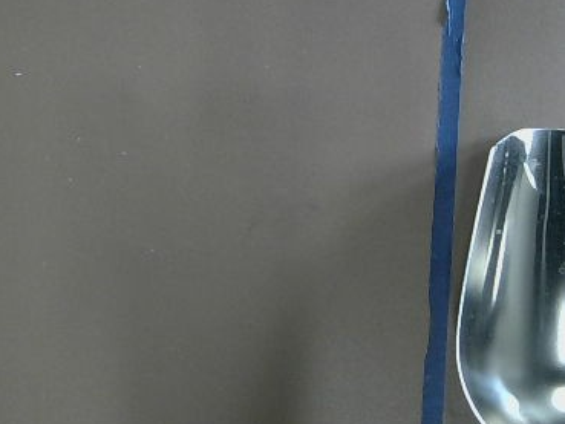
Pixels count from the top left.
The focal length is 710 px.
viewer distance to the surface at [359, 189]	343 mm.
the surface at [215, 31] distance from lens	346 mm.
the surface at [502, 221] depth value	326 mm.
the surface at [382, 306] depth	345 mm.
